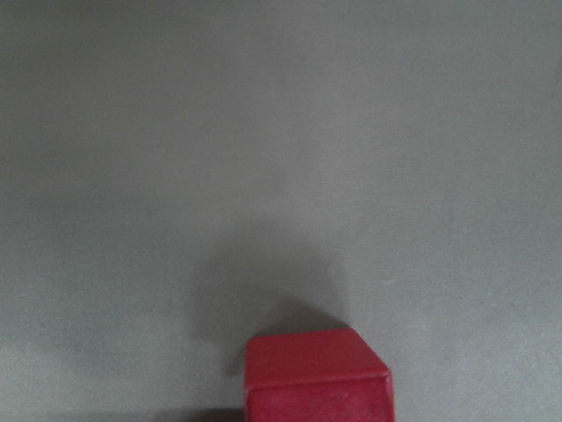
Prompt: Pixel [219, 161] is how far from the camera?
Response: around 7.2 inches

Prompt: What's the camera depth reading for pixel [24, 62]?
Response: around 6.9 inches

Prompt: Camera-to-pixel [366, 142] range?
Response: around 7.4 inches

